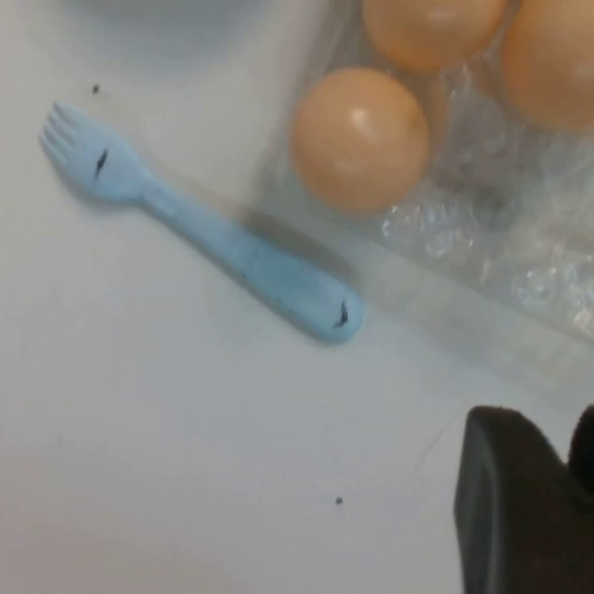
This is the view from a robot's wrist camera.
**Question:** Does the corner egg located at x=360, y=139 surpass 0.9 inches in width?
**Answer:** yes

**Question:** Looking at this photo, what's the depth of the corner egg located at x=360, y=139 (inches)?
**Answer:** 9.1

